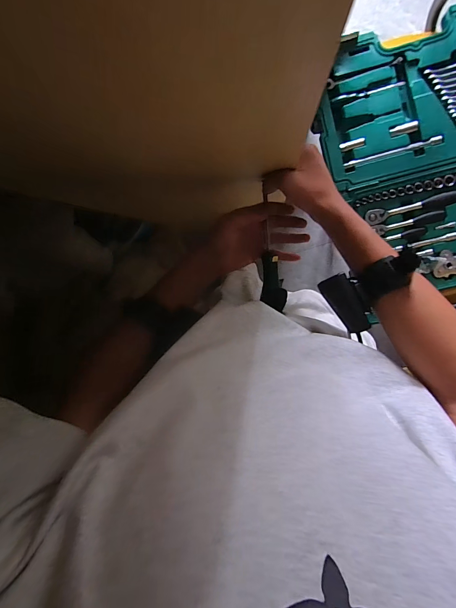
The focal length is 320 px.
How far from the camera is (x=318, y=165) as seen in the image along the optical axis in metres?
0.38

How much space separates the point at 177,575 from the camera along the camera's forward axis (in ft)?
0.47

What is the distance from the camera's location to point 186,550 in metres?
0.15

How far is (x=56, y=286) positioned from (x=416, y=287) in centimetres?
94.0

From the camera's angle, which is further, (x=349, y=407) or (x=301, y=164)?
(x=301, y=164)

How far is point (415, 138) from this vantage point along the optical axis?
0.79m

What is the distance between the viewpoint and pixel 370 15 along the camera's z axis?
109.5 centimetres

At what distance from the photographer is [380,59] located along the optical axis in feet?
2.53

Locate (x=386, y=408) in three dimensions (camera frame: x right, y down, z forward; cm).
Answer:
(15.2, 9.9, 31.0)

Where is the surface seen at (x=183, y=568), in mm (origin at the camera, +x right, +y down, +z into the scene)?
(-19, 114, 145)

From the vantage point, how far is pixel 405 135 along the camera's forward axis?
792 mm

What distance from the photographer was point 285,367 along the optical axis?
316mm

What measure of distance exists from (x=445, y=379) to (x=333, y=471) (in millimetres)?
173

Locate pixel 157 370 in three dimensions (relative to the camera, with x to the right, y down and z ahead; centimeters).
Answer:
(-5.5, 5.1, 25.3)

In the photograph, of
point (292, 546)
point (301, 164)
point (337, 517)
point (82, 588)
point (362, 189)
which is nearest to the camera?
point (82, 588)

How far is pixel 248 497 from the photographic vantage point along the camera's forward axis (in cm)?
17.6

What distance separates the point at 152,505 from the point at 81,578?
0.04 meters

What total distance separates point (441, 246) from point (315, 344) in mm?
695

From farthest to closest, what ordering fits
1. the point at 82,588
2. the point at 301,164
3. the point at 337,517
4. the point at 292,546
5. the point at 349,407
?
the point at 301,164, the point at 349,407, the point at 337,517, the point at 292,546, the point at 82,588

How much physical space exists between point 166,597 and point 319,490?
0.318ft

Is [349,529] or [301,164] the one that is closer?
[349,529]

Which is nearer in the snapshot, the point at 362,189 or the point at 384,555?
the point at 384,555

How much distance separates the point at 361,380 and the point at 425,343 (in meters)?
0.07
